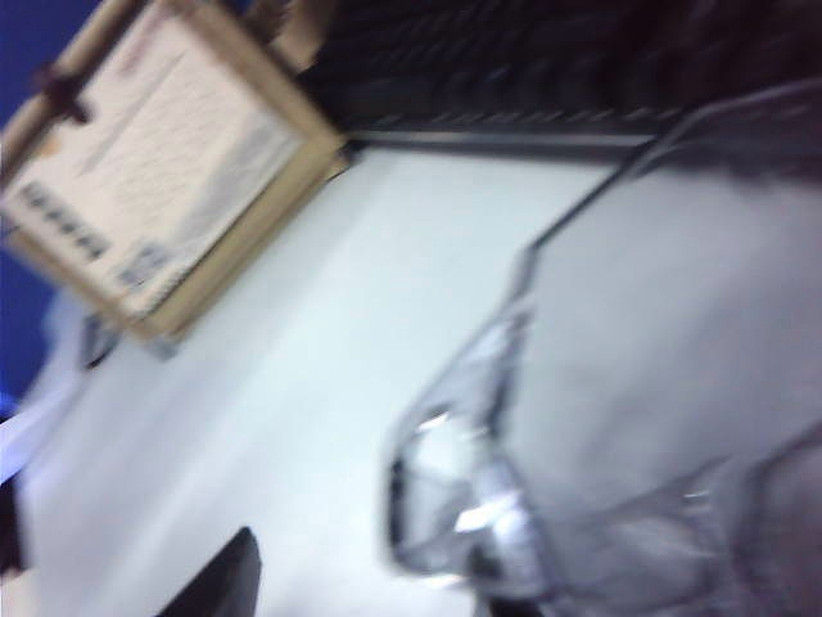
If the end effector should aim straight at the black keyboard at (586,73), what in-plane move is needed? Use a full sentence.
To point right at the black keyboard, I need to shift 2.6 inches right and 1.7 inches up.

Are my fingertips within 9 inches of the beige desk calendar?
no

Teleop check — nudging the hand 3 inches forward, would it still be short of the black keyboard?
yes

